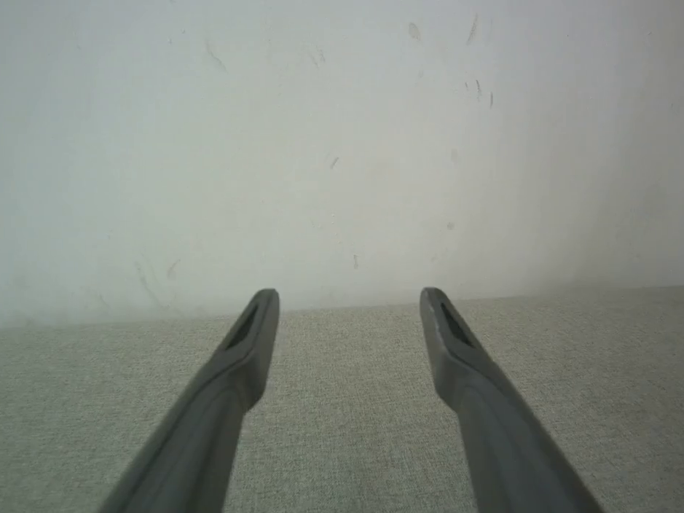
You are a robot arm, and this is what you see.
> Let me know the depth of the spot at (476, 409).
2.6 in
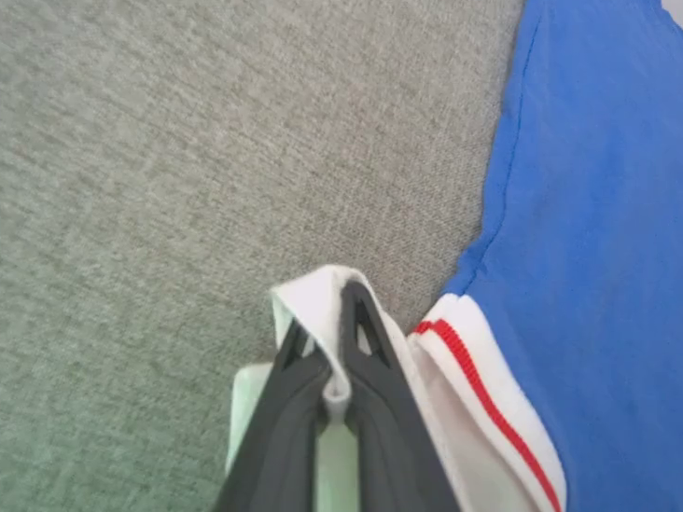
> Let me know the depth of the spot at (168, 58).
4.2 in
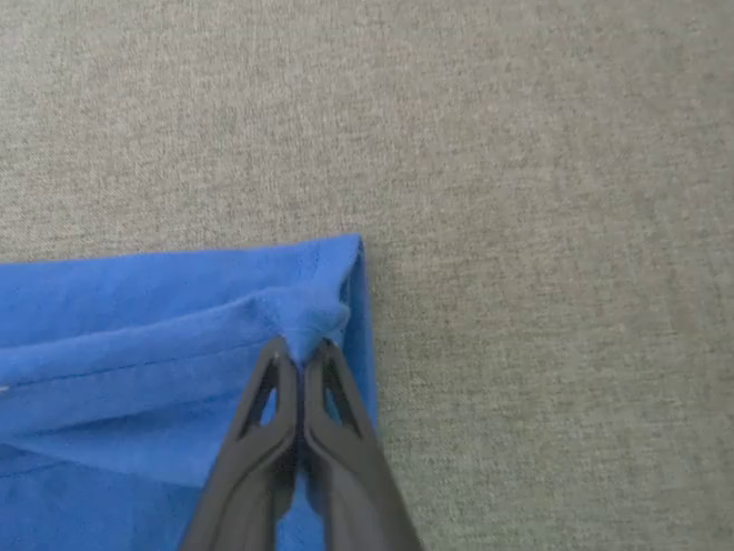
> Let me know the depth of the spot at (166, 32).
7.8 in
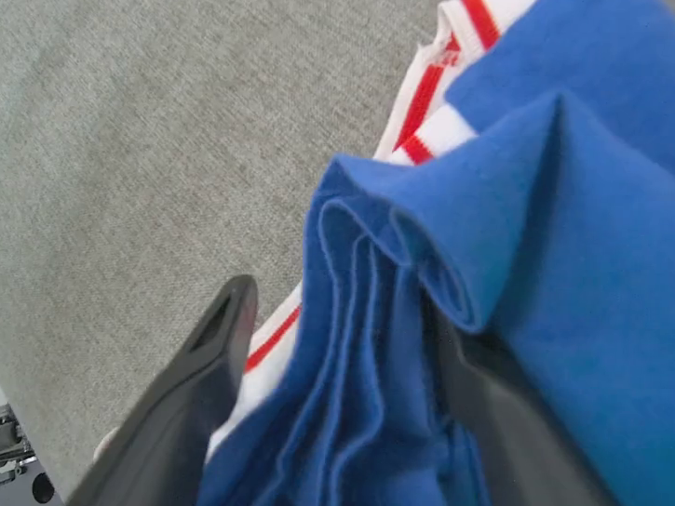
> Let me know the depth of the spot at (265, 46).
5.8 in
